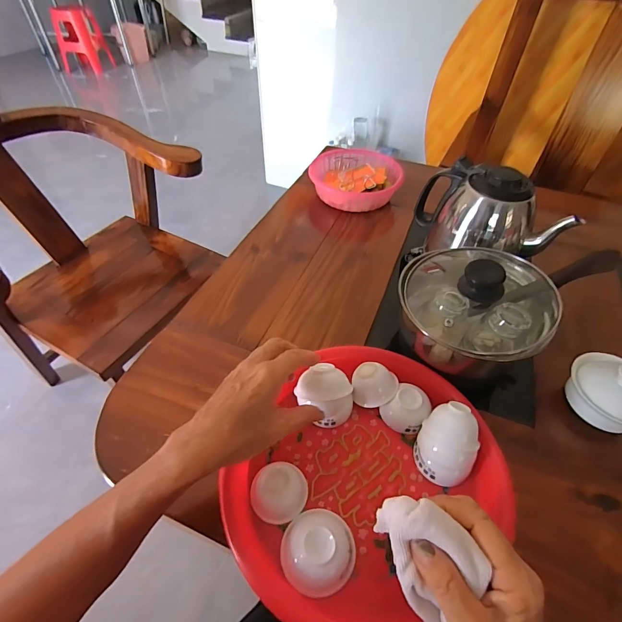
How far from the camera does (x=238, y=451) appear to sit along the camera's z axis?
264 mm

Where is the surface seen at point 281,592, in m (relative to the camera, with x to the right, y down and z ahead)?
(-0.023, 0.216, 0.275)

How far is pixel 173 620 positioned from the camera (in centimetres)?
78.1

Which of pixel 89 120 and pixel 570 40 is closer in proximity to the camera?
pixel 89 120

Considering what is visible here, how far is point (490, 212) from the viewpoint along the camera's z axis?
464 mm

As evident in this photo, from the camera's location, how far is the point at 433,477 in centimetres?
33.7

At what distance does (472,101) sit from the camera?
4.368 ft

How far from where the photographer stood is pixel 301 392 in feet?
1.229

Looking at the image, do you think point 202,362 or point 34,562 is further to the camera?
point 202,362

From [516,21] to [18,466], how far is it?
2002 millimetres

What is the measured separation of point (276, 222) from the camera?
63.1cm

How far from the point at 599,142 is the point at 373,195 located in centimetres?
98.8

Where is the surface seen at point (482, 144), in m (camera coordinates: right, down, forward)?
(0.638, -0.621, 1.332)

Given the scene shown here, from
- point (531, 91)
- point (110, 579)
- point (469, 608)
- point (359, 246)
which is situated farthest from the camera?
point (531, 91)

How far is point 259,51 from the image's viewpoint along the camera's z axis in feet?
5.555

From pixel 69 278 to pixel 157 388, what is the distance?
83.2 centimetres

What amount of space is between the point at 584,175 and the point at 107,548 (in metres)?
1.530

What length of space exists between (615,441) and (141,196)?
1189 millimetres

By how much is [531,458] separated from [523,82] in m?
1.401

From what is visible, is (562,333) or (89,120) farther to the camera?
(89,120)

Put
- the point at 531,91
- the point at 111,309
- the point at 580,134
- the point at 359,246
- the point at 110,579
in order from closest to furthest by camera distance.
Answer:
the point at 110,579
the point at 359,246
the point at 111,309
the point at 580,134
the point at 531,91

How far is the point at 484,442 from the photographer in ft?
1.121

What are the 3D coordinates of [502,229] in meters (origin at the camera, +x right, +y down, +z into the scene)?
(0.251, -0.107, 0.469)
